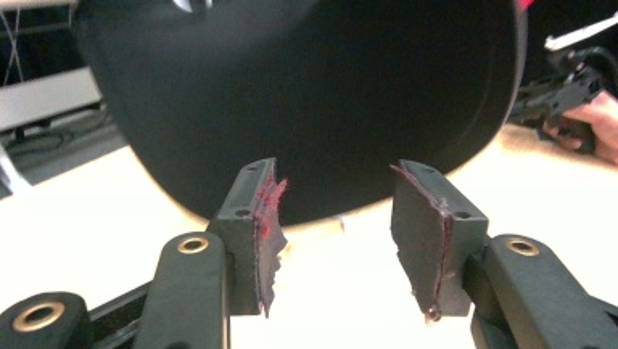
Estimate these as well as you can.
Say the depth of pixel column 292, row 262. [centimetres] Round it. Around 34 centimetres.
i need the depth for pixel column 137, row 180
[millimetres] The camera is 453 millimetres from pixel column 137, row 180.
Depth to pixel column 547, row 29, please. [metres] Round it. Pixel column 547, row 29 sits about 1.12 metres away.
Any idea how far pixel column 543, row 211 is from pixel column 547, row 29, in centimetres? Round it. It's about 101 centimetres.
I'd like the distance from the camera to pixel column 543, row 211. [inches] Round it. Estimated at 16 inches.
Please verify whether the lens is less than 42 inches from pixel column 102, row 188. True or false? true
